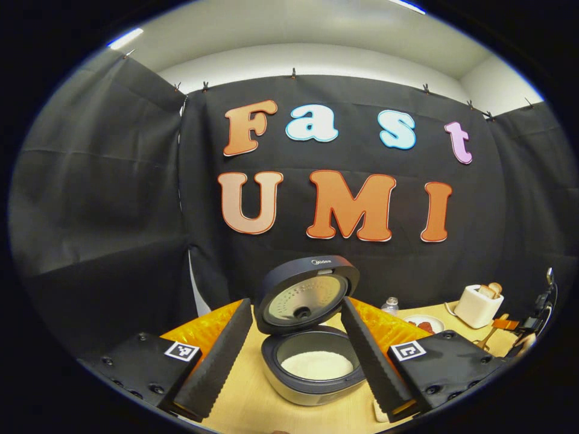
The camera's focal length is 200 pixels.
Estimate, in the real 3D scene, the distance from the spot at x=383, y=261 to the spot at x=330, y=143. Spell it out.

Sixty-two centimetres

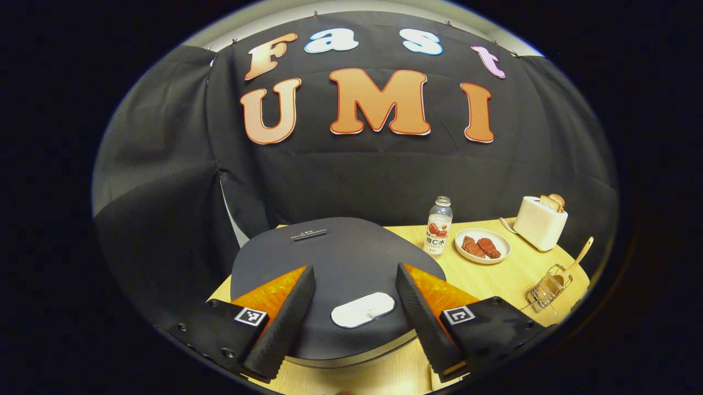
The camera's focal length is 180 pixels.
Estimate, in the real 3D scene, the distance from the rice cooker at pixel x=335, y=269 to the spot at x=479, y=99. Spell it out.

Eighty-four centimetres

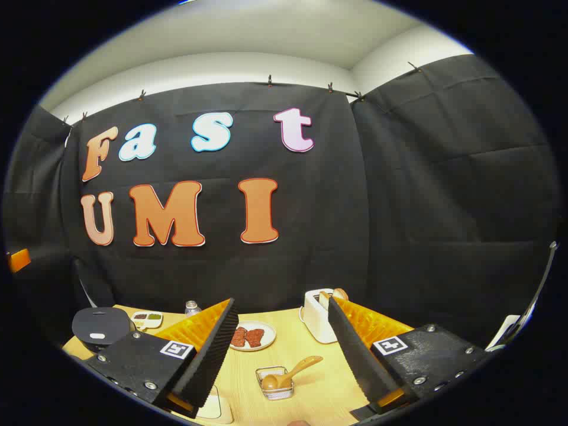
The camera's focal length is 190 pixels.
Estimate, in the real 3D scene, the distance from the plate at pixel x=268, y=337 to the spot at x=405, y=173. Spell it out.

Ninety-six centimetres

